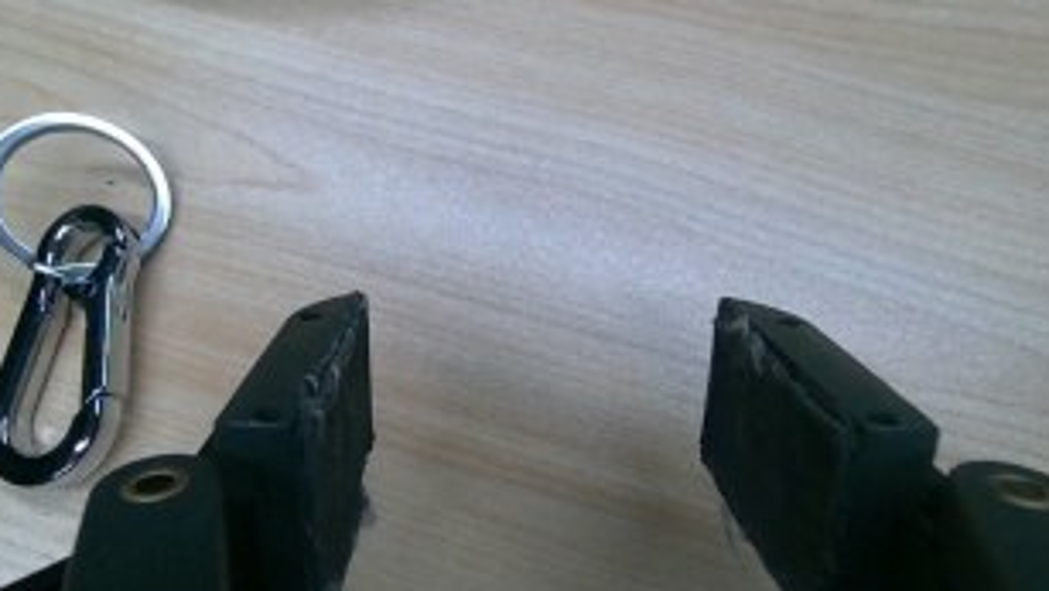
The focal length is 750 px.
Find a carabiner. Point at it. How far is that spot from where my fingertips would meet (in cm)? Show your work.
Where the fingertips would meet: at (539, 370), depth: about 11.2 cm
Carabiner: at (80, 285), depth: about 12.4 cm
Ahead = object depth - fingertip depth = 12.4 - 11.2 = 1.2 cm
Right of the fingertips: about -7.6 cm
Down from the fingertips: about -1.4 cm
Distance = sqrt(ahead^2 + right^2 + down^2) = sqrt(1.2^2 + (-7.6)^2 + (-1.4)^2) = 7.8 cm
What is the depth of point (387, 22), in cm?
14.5
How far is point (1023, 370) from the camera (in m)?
0.119
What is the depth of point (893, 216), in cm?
12.7
